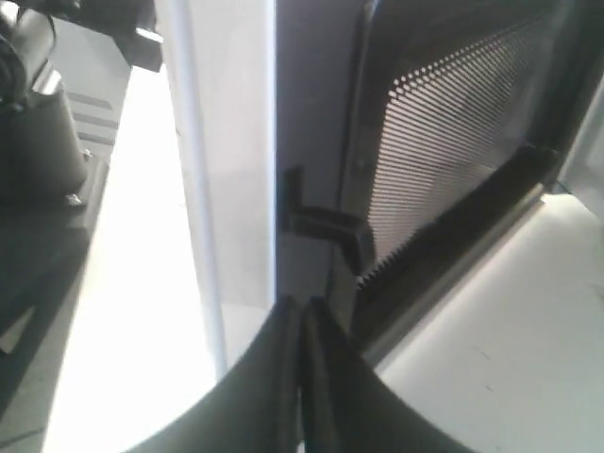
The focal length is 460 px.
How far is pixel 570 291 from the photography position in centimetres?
33.4

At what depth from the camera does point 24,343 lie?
29.4 cm

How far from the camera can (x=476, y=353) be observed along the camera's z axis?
0.958ft

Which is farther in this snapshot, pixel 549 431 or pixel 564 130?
pixel 564 130

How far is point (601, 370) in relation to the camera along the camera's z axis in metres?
0.282

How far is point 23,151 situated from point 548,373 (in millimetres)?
358

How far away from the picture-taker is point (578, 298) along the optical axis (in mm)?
328

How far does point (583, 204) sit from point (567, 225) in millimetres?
28

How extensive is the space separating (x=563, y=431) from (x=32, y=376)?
0.302 metres

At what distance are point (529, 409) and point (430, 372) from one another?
2.17 inches

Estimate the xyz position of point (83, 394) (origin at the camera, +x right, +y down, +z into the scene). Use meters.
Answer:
(-0.123, 0.106, 0.266)

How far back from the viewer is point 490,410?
263mm

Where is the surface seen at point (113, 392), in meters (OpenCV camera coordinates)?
(-0.107, 0.106, 0.268)

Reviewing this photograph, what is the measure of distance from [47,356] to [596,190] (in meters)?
0.423

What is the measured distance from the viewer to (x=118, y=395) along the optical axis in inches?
10.48

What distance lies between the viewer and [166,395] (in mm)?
267

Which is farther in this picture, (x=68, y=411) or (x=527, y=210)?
(x=527, y=210)

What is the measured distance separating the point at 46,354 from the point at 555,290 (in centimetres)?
34.2

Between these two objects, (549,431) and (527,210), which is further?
(527,210)

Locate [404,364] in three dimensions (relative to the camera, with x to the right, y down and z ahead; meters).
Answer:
(0.063, 0.097, 0.287)

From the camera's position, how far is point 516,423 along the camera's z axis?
0.842 feet
